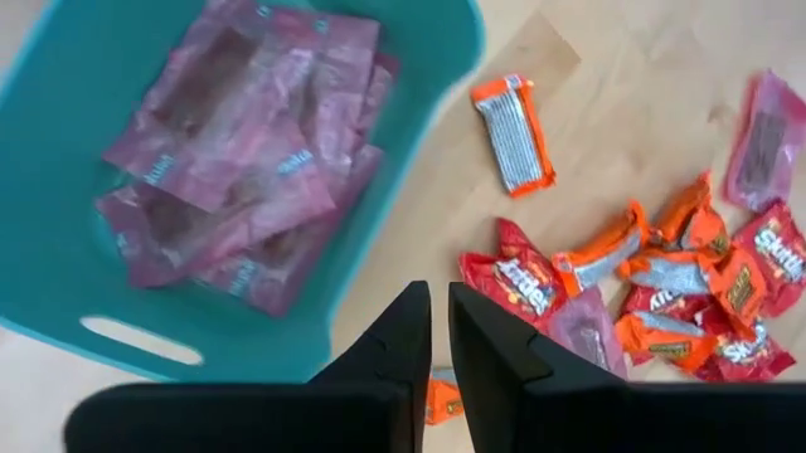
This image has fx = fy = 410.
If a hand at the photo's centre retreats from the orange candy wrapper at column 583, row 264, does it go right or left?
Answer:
Left
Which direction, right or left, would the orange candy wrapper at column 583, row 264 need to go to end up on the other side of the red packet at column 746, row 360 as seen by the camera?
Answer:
Right
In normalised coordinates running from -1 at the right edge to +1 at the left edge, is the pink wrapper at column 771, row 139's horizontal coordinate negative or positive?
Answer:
Negative
